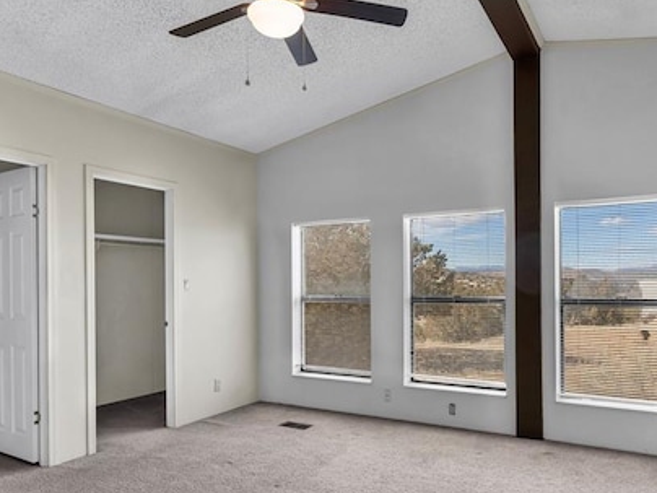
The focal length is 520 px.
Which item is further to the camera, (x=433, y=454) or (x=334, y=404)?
(x=334, y=404)

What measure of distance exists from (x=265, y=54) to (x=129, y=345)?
372cm

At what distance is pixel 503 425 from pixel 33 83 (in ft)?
14.6

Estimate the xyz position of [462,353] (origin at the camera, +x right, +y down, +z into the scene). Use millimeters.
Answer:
(1218, 970, 4564)

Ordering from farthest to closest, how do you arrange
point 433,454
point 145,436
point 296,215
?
point 296,215
point 145,436
point 433,454

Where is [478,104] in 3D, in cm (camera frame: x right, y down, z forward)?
(131, -122, 449)

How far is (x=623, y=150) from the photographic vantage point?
383 centimetres

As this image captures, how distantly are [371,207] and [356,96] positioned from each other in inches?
40.2

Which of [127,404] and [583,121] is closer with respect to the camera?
[583,121]

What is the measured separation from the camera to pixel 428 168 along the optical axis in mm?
4752

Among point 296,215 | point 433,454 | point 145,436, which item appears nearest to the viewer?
point 433,454

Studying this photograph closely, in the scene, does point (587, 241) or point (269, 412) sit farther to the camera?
point (269, 412)

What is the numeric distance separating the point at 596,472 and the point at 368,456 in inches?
63.9

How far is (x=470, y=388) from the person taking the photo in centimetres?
447

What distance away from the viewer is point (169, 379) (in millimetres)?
4922

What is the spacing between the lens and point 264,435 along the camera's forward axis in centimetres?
452

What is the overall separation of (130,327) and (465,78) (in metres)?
4.42

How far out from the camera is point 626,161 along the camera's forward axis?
12.5 ft

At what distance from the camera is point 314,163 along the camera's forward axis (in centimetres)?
550

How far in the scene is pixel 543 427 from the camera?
404cm

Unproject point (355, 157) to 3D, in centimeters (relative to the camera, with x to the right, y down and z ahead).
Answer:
(28, -87, 522)

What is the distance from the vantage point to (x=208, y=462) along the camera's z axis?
389 cm

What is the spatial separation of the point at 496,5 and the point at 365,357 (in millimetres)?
3261
